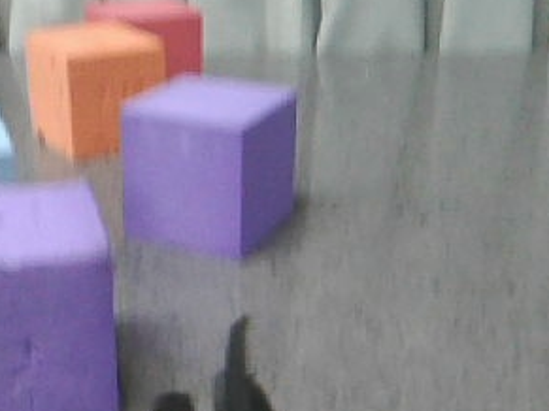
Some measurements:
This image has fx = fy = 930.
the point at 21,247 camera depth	0.27 m.
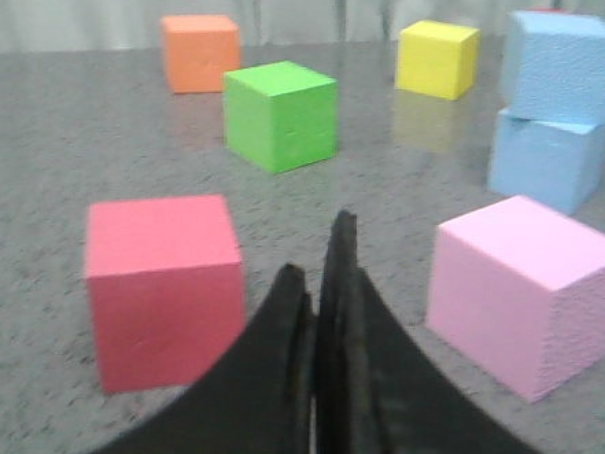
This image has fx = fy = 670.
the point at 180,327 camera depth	0.29 m.
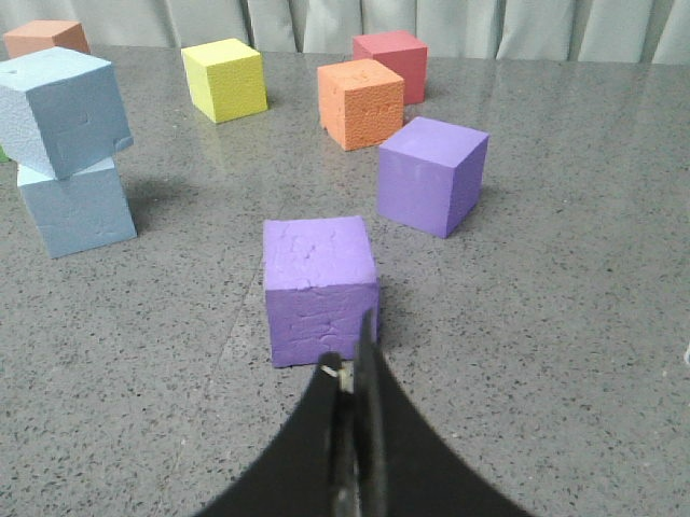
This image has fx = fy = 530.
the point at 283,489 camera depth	0.07 m.
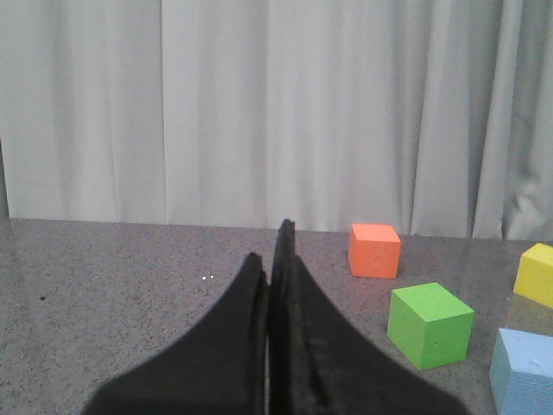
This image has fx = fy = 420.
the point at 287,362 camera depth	0.08 m.
